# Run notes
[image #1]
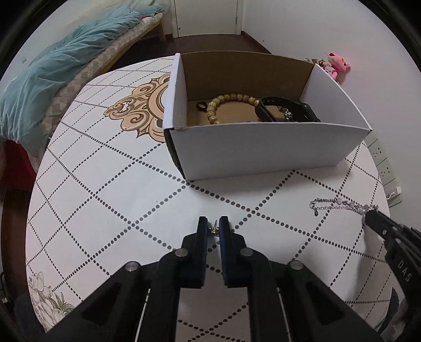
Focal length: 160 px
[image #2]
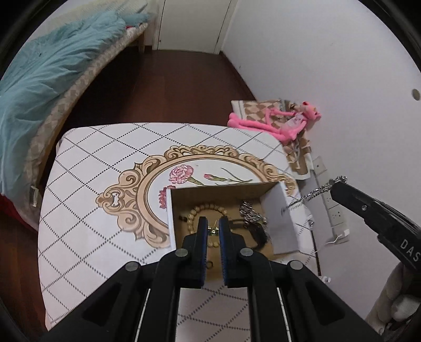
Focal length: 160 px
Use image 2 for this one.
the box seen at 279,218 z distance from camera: 9.8 inches
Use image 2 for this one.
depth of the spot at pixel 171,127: 13.5 inches
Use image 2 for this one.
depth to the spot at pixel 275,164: 14.4 inches
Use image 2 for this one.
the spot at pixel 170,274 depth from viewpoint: 2.5 inches
